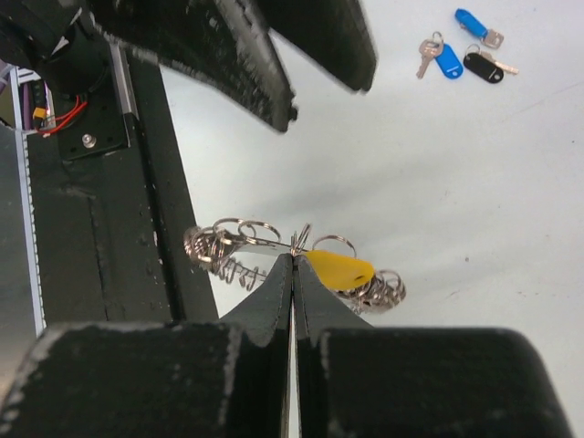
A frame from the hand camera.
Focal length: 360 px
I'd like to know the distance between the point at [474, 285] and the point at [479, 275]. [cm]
1.1 cm
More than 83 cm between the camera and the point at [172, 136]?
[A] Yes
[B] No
[B]
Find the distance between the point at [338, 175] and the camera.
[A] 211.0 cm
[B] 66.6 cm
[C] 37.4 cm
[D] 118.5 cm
[C]
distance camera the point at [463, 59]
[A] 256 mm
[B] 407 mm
[B]
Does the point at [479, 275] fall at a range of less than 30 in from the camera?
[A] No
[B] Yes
[B]
